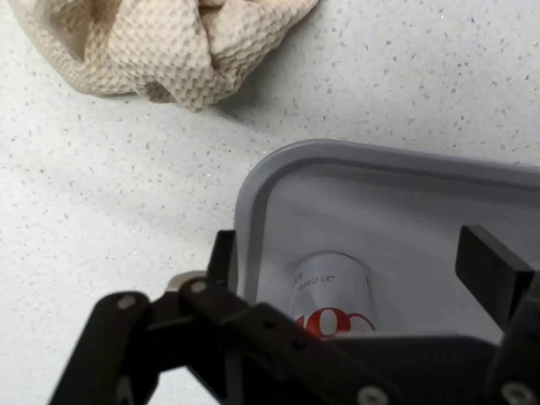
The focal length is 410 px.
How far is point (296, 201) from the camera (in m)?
0.279
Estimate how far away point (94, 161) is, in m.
0.284
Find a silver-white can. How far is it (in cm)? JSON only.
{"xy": [330, 300], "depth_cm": 24.3}
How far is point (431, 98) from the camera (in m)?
0.242
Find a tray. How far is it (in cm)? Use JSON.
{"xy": [372, 203], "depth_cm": 27.4}
